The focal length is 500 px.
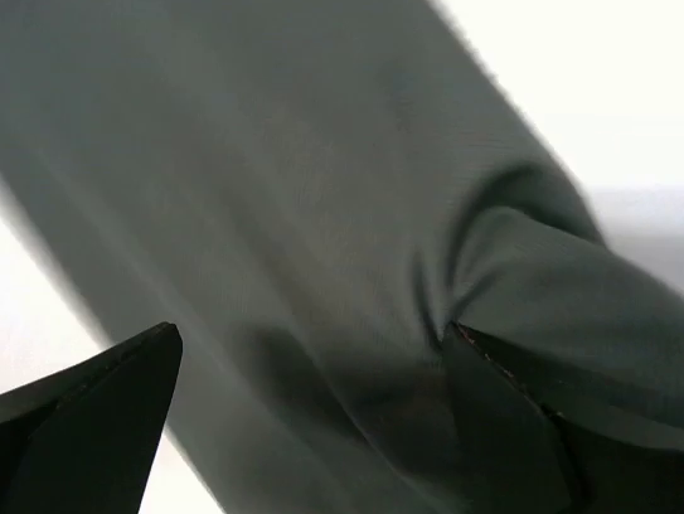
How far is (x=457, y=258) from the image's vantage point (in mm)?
133

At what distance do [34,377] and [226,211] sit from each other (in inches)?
6.22

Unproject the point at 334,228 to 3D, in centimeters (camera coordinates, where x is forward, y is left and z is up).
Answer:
(14.8, 0.2, 0.8)

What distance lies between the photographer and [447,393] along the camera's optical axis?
0.145 meters

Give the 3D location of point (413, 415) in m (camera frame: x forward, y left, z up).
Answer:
(0.150, -0.022, -0.049)

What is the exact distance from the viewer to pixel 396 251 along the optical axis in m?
0.139

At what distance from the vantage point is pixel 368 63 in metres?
0.138

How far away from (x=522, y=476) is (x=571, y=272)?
0.055 meters

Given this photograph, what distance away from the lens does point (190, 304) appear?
18.1 centimetres

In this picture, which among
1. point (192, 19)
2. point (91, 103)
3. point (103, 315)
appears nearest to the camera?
point (192, 19)

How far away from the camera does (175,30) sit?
16.6 centimetres

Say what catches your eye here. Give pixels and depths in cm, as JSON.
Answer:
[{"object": "cloth", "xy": [307, 387], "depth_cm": 16.5}]

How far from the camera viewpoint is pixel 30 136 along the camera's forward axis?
209mm

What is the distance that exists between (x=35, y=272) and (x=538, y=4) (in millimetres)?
228

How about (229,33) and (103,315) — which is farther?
(103,315)

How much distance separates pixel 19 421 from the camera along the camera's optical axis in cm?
7.3

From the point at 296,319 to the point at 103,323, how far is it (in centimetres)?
10.3
